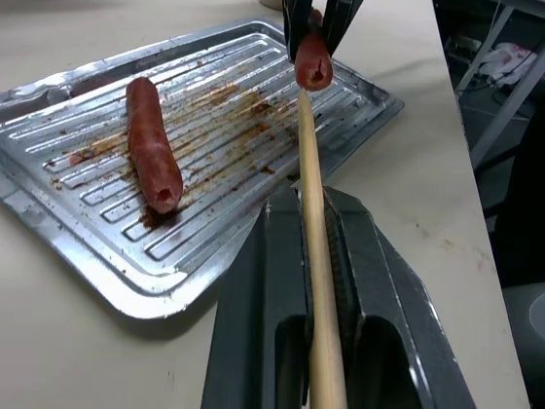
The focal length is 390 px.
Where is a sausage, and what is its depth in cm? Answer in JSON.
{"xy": [158, 170], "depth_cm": 15.6}
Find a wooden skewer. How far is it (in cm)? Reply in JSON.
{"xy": [326, 377], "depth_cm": 6.0}
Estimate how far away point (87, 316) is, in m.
0.13
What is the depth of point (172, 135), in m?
0.20
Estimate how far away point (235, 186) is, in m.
0.18
